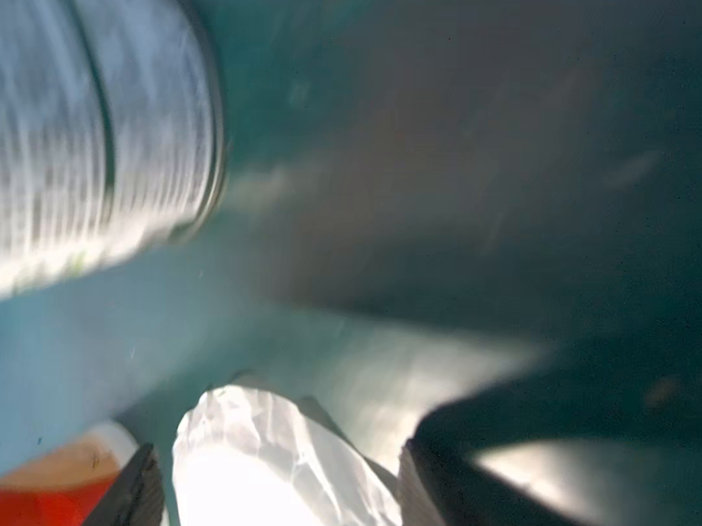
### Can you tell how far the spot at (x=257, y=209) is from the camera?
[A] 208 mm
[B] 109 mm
B

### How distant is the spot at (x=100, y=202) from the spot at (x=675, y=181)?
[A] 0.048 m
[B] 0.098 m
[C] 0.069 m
B

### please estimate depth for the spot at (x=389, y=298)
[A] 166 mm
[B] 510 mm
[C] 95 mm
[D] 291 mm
C

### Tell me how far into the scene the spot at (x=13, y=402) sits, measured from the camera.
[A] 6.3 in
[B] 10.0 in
B

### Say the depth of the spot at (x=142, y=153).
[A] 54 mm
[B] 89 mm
B

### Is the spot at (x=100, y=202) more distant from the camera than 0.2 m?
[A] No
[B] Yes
A

